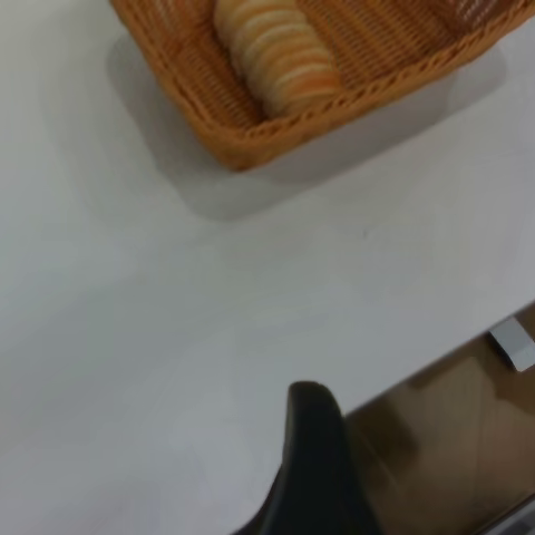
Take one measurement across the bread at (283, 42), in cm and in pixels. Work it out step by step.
Physical span ≈ 6.5 cm
Edge pixels: (235, 68), (312, 28)
Span in pixels = √((312 - 235)² + (68 - 28)²) = 87 px
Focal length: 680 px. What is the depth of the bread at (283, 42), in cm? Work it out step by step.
Depth = focal length × physical span / span in pixels = 680 × 6.5 / 87 = 50.8 cm
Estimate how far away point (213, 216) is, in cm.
50.6
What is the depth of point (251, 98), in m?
0.545
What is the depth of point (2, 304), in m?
0.474
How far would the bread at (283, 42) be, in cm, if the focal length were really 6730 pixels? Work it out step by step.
Depth = focal length × physical span / span in pixels = 6730 × 6.5 / 87 = 502.8 cm
